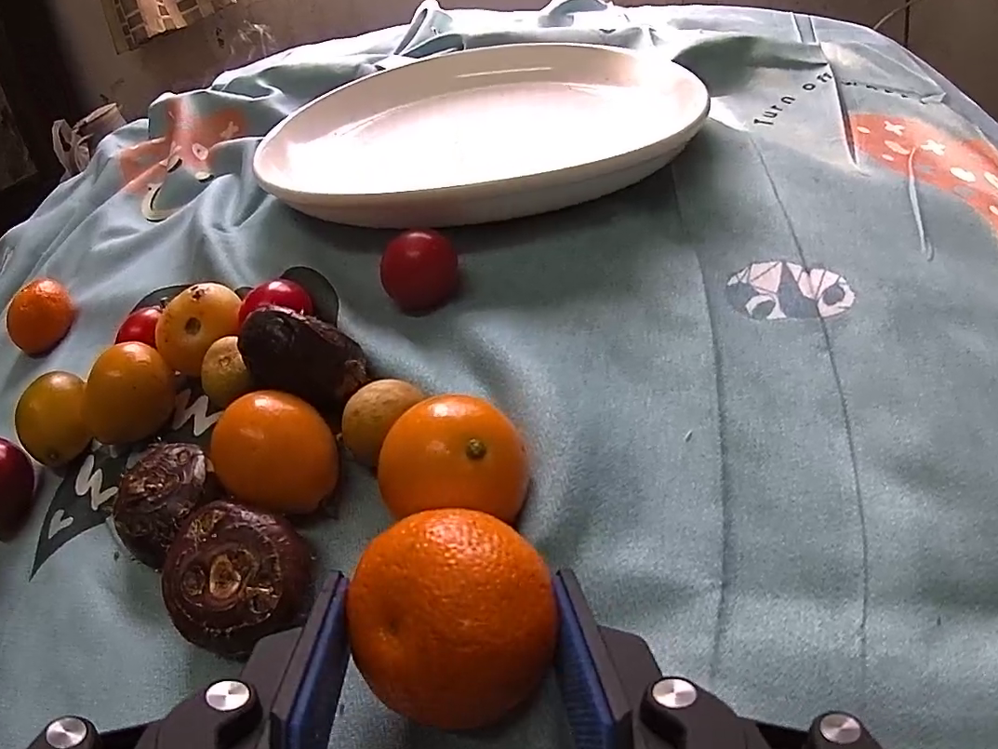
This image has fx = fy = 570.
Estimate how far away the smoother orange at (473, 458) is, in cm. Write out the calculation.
Physical size ≈ 3.6 cm
Edge pixels: (378, 454), (528, 461)
Size in pixels = √((528 - 378)² + (461 - 454)²) = 150 px
Depth = focal length × physical size / size in pixels = 570 × 3.6 / 150 = 13.7 cm
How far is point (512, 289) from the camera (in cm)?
20.7
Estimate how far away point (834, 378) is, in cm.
14.7
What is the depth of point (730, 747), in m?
0.06
